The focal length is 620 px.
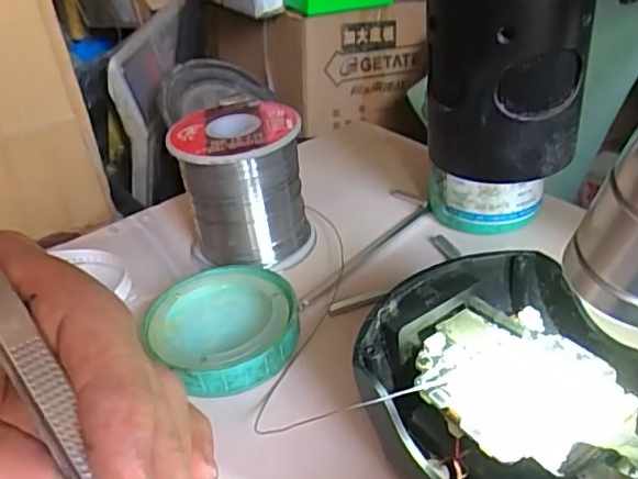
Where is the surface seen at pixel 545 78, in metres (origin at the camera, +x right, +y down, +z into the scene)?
(0.041, -0.029, 0.112)

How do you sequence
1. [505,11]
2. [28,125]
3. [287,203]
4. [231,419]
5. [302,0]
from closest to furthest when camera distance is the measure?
[505,11]
[231,419]
[287,203]
[28,125]
[302,0]

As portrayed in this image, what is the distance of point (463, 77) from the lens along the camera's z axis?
11.4cm

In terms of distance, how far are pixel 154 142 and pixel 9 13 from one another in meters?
0.258

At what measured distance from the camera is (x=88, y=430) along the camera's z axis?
13.4 centimetres

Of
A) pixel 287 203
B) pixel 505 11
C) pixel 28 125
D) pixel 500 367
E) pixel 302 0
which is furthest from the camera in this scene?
pixel 302 0

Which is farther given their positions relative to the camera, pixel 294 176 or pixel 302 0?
pixel 302 0

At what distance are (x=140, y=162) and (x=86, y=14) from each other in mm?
601

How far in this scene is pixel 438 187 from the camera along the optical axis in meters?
0.314

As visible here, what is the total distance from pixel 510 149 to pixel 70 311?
0.351ft

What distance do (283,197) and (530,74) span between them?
19.4 cm

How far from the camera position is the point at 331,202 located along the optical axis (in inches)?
14.00

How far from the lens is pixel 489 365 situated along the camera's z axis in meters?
0.202

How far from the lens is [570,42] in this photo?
0.110 metres

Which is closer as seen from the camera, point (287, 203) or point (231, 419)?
point (231, 419)

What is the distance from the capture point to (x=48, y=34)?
0.682m

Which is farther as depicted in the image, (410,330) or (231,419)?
(231,419)

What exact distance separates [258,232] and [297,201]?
0.025 meters

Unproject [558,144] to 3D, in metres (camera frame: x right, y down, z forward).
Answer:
(0.046, -0.018, 0.119)

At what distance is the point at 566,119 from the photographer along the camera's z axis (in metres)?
0.116

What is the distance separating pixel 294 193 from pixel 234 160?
4.1 centimetres

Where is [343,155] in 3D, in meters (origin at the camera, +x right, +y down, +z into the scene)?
(0.016, -0.055, 0.407)

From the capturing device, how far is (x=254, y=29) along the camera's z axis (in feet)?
2.917
